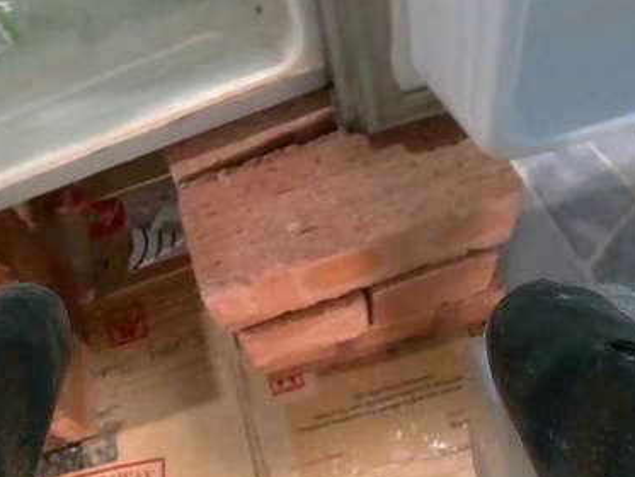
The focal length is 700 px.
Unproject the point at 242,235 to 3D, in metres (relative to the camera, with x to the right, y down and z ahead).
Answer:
(-0.048, -0.001, 0.437)

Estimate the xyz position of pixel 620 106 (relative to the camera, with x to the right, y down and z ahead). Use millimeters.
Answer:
(125, -54, 308)

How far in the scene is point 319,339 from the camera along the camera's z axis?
517 millimetres

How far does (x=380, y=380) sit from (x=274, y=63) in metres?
0.277

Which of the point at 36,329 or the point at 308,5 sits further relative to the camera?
the point at 308,5

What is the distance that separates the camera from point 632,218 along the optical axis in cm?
62.6

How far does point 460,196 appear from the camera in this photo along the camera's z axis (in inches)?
16.91

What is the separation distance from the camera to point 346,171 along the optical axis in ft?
1.479

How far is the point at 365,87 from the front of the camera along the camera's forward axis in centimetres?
38.9

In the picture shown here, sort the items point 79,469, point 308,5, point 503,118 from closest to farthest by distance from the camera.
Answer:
point 503,118 < point 308,5 < point 79,469

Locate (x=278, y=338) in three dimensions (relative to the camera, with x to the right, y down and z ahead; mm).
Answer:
(-29, 72, 494)

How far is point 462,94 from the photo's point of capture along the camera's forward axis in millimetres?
321

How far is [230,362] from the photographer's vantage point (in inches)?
24.23

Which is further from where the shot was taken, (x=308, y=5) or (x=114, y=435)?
(x=114, y=435)

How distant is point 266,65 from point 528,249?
0.306m

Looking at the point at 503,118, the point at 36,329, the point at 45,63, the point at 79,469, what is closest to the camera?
the point at 36,329

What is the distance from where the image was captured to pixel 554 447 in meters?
0.085

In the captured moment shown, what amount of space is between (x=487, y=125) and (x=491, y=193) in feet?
0.400

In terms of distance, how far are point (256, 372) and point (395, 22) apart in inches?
13.88

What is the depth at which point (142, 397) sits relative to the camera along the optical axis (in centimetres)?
61.0

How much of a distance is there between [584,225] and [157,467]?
0.425 m

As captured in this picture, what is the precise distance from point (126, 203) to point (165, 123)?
29.0 cm
